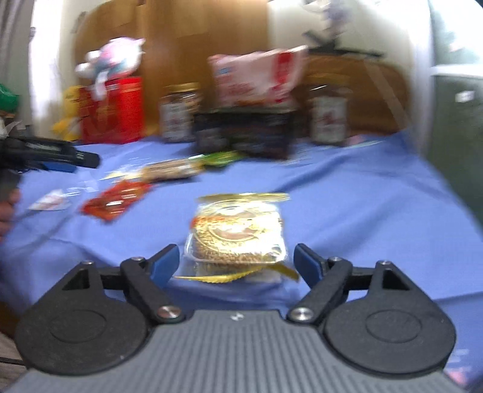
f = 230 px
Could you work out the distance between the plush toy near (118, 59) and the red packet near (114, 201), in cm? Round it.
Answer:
46
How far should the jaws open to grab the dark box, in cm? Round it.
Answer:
8
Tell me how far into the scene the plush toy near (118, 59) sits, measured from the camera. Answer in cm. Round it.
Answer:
47
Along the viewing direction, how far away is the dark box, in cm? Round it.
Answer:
39
